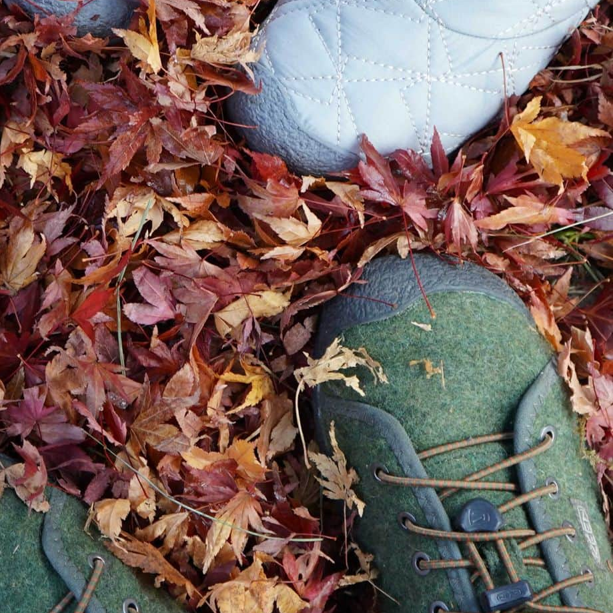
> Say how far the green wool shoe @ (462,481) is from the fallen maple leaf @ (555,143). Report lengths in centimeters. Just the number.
15.0
